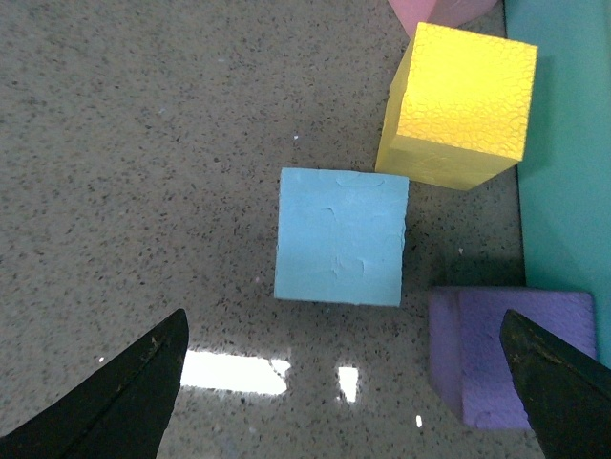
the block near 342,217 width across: 5.4 centimetres
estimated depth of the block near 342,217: 16.3 centimetres
